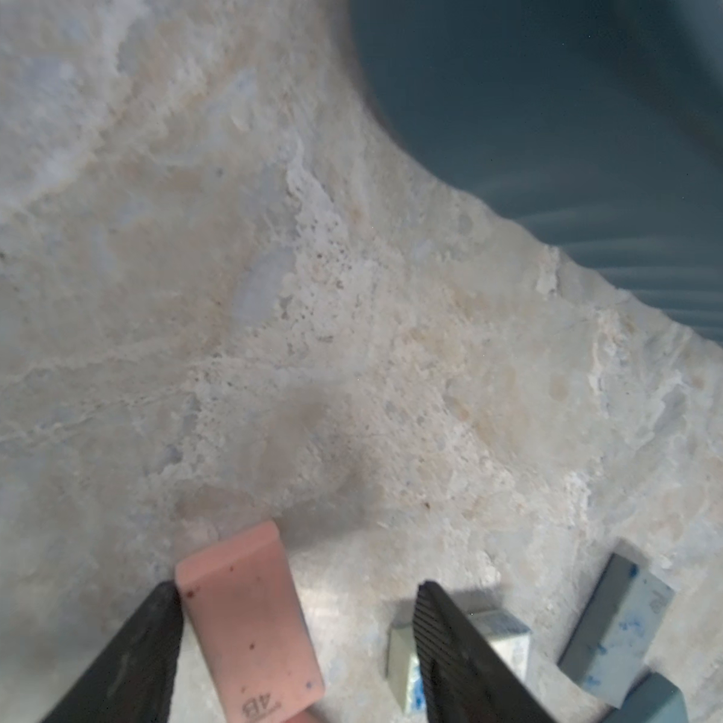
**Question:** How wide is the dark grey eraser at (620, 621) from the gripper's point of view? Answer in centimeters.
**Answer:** 2.6 centimeters

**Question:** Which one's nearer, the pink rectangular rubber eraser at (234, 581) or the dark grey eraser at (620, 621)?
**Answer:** The pink rectangular rubber eraser

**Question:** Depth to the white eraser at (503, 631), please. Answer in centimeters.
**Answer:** 12.0 centimeters

